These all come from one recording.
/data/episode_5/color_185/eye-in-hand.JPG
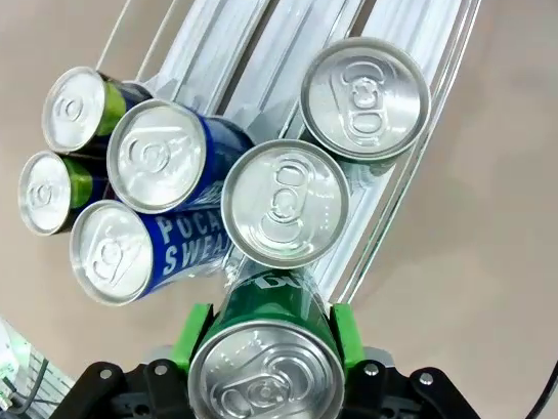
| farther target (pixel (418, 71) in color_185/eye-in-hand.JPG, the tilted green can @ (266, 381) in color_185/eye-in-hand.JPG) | pixel (418, 71) in color_185/eye-in-hand.JPG |
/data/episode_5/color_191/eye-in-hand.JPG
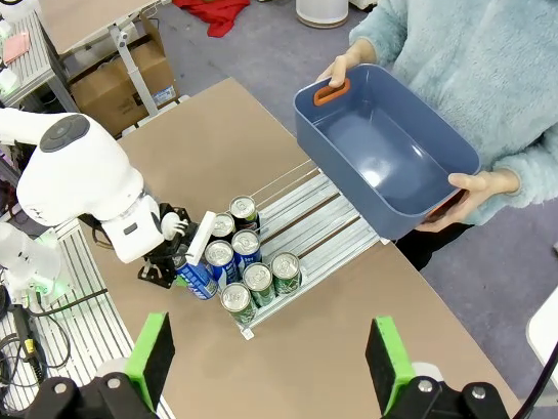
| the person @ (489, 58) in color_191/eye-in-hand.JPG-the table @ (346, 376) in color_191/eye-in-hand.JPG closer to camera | the person |
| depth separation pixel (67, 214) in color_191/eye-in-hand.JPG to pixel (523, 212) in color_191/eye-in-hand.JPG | 134.9 centimetres |
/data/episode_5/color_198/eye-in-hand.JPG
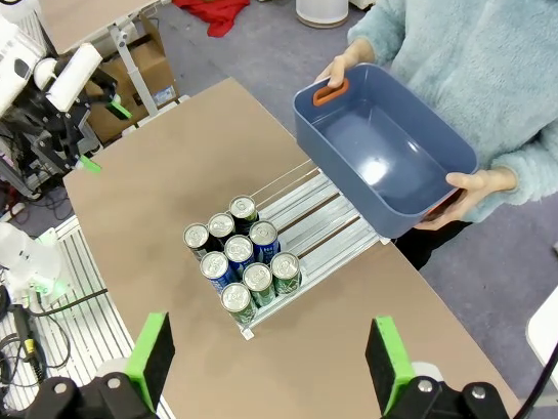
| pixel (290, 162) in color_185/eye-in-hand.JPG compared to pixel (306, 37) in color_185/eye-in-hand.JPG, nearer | pixel (290, 162) in color_185/eye-in-hand.JPG |
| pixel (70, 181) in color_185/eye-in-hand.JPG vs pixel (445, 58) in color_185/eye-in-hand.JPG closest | pixel (70, 181) in color_185/eye-in-hand.JPG |
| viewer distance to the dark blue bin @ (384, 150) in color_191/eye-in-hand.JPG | 65.0 centimetres |
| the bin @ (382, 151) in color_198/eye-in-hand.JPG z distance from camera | 63.9 centimetres |
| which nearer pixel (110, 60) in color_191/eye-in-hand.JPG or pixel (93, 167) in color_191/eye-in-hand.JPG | pixel (93, 167) in color_191/eye-in-hand.JPG |
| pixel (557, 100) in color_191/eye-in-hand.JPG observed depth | 42.8 centimetres |
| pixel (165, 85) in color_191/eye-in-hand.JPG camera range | 212.1 centimetres |
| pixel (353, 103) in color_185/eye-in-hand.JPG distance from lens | 14.3 centimetres |
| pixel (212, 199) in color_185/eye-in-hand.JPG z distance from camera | 18.5 centimetres |
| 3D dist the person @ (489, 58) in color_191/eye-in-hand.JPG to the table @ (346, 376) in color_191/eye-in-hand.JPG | 63.1 centimetres |
